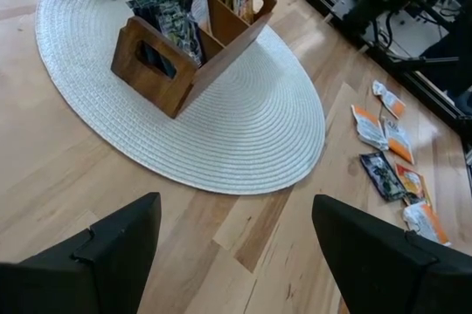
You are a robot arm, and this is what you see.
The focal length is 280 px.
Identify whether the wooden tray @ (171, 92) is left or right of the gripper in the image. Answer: Left.
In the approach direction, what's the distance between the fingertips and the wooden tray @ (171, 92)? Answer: 17.4cm.
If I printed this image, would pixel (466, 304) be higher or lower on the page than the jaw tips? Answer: Lower.
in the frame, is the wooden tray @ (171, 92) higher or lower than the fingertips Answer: Higher.
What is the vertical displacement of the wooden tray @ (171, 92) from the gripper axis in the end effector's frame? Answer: 2.4cm up.
